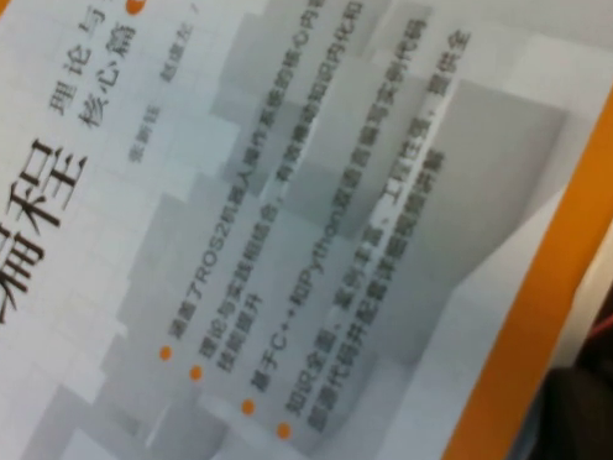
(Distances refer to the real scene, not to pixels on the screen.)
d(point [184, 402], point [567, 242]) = 7.2 cm
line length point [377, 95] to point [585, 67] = 3.4 cm
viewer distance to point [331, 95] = 13.6 cm
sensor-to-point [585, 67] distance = 12.1 cm
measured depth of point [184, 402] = 13.7 cm
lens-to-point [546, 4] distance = 12.5 cm
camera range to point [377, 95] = 13.3 cm
